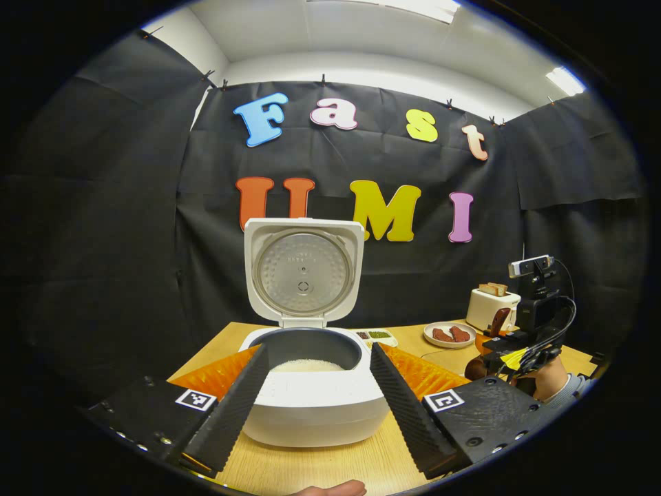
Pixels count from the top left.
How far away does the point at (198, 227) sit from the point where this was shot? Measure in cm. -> Around 76.2 centimetres
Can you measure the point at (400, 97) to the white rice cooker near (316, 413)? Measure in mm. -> Around 1325 millimetres
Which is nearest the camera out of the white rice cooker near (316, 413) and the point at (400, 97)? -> The white rice cooker near (316, 413)
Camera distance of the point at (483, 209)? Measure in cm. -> Around 91.7 centimetres
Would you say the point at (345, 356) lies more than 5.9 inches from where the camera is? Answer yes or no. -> Yes
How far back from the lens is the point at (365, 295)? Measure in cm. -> Around 91.8 centimetres
